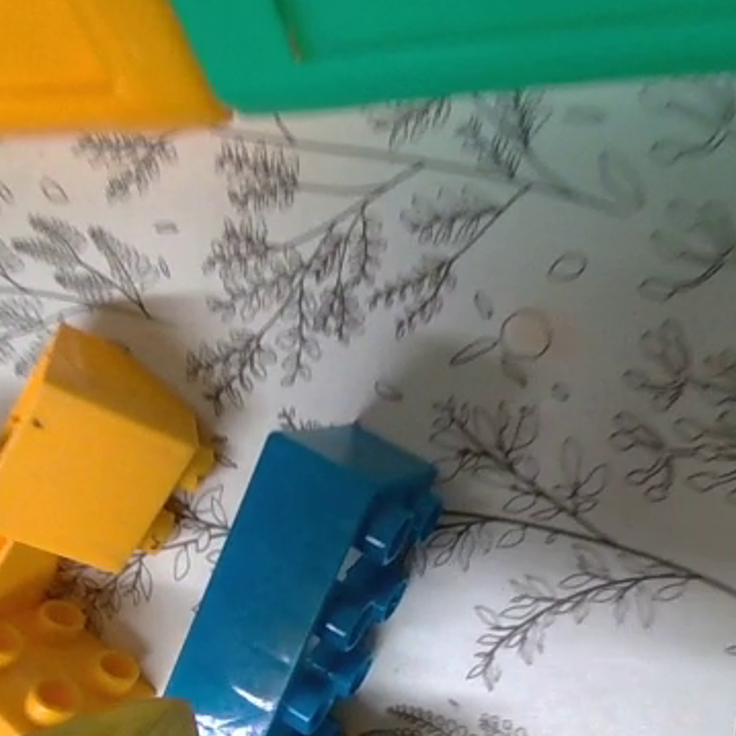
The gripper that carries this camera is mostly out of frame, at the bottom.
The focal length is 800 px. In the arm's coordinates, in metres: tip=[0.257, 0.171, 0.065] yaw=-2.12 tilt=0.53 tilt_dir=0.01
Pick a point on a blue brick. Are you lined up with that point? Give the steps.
Blue brick: at (337, 507)
Spot straight below the gripper: (552, 623)
Offset right in the picture ≈ -0.026 m
Offset up in the picture ≈ 0.023 m
Picture right, in the arm's axes = (cos(yaw), sin(yaw)) = (cos(-2.12), sin(-2.12)) = (-0.522, -0.853)
Picture up, in the arm's axes = (-sin(yaw), cos(yaw)) = (0.853, -0.522)
Move = offset right × picture right + offset up × picture up = -0.026 × (-0.522, -0.853) + 0.023 × (0.853, -0.522) = (0.033, 0.010) m
Target = tip + move = (0.257, 0.171) + (0.033, 0.010) = (0.290, 0.181) m
Length of the move = √(0.033² + 0.010²) = 0.034 m
Lined up (within 0.02 m)? 0.034 ≥ 0.02, so no
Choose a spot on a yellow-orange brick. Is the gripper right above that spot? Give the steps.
Yellow-orange brick: at (17, 673)
Spot straight below the gripper: (552, 623)
Offset right in the picture ≈ -0.096 m
Offset up in the picture ≈ -0.010 m
Picture right, in the arm's axes = (cos(yaw), sin(yaw)) = (cos(-2.12), sin(-2.12)) = (-0.522, -0.853)
Picture up, in the arm's axes = (-sin(yaw), cos(yaw)) = (0.853, -0.522)
Move = offset right × picture right + offset up × picture up = -0.096 × (-0.522, -0.853) + (-0.010) × (0.853, -0.522) = (0.042, 0.087) m
Target = tip + move = (0.257, 0.171) + (0.042, 0.087) = (0.299, 0.258) m
Length of the move = √(0.042² + 0.087²) = 0.097 m
Lined up (within 0.02 m)? 0.097 ≥ 0.02, so no
